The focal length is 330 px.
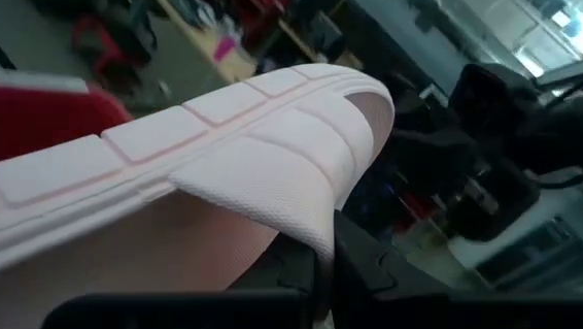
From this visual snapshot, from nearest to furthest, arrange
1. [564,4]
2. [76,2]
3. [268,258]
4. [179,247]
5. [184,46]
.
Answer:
[268,258], [179,247], [76,2], [564,4], [184,46]

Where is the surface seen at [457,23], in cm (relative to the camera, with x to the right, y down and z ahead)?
(216.9, -183.9, 438.6)

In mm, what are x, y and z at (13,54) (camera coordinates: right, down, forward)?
(-1663, -660, 1958)

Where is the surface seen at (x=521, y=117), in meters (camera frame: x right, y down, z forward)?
(0.197, -0.040, 0.287)

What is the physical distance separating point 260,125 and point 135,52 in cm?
266.9

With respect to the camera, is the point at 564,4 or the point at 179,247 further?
the point at 564,4

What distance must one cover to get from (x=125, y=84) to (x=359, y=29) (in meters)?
3.480

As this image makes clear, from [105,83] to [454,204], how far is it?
8.614ft

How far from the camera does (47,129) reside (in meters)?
0.441

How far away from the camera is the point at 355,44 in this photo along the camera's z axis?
486.1cm

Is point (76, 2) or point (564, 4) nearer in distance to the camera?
point (76, 2)

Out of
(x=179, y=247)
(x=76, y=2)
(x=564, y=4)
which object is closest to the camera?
(x=179, y=247)

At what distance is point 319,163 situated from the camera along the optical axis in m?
0.099

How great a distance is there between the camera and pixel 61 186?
79 millimetres

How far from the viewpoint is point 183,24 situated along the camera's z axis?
1977 mm

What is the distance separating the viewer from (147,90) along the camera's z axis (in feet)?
9.245

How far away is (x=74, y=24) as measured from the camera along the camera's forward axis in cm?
264.6

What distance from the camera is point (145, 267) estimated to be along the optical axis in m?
0.127

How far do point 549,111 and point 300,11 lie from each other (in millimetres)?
5136

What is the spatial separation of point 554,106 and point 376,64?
4823 mm

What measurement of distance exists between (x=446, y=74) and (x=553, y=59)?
1149 mm

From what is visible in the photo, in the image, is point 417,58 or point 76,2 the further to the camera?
point 417,58

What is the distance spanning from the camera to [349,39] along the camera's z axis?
4874 millimetres
